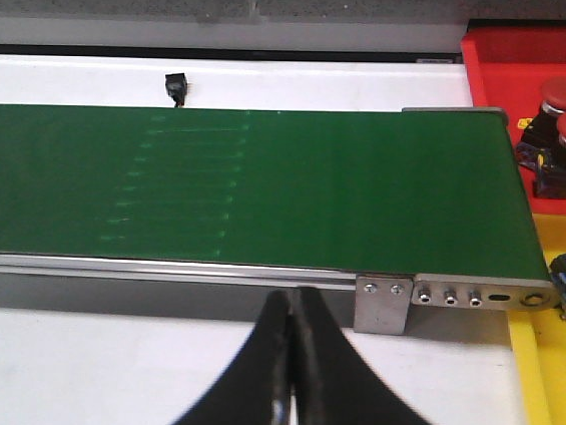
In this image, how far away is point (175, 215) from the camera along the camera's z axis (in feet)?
1.076

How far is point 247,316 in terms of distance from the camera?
1.161 feet

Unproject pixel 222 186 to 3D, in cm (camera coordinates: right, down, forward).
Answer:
(-4.2, -1.8, 34.1)

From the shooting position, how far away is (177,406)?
1.053 ft

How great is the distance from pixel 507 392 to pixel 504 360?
2.1 centimetres

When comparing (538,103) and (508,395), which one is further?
(538,103)

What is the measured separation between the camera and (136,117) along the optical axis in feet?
1.294

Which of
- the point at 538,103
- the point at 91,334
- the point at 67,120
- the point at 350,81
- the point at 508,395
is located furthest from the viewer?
the point at 350,81

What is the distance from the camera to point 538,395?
282 mm

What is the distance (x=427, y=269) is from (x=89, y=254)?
0.678 ft

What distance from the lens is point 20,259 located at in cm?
31.8

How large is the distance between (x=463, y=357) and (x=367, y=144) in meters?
0.158

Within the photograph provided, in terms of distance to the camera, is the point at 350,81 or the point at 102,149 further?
the point at 350,81

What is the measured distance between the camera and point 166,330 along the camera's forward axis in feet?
1.165

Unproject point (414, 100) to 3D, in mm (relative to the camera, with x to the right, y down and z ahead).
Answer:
(134, -114, 495)

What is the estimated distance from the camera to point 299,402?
9.4cm

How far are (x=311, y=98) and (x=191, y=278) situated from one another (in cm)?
27.1

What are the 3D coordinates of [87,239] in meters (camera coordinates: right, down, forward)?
(-0.125, 0.017, 0.321)

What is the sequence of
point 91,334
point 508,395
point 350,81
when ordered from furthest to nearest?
1. point 350,81
2. point 91,334
3. point 508,395

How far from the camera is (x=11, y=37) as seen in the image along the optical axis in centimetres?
59.6

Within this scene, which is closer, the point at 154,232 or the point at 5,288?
the point at 154,232

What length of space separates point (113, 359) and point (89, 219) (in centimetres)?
9.8

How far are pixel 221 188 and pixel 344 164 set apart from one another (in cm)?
8.8
